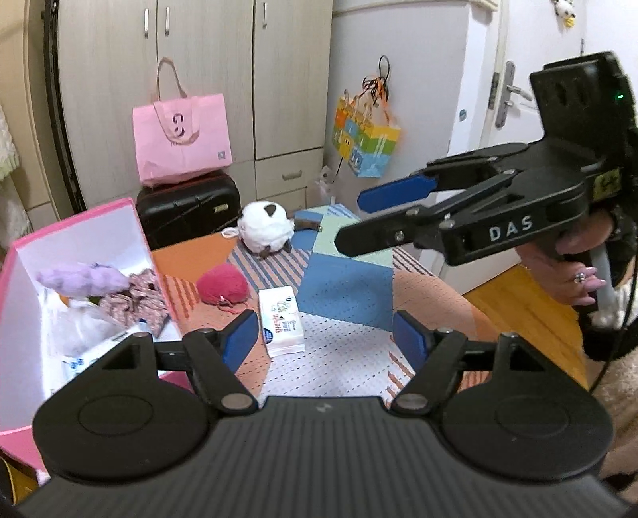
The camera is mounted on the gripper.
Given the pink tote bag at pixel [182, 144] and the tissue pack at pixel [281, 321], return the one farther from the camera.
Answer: pink tote bag
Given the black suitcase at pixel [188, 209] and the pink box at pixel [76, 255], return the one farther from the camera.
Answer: black suitcase
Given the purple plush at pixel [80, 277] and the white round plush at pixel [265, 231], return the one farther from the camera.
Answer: white round plush
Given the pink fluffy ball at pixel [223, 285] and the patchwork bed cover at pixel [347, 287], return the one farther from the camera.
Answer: patchwork bed cover
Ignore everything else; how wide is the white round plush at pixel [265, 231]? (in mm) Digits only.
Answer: 77
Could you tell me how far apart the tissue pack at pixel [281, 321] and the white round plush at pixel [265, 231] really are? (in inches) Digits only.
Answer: 5.6
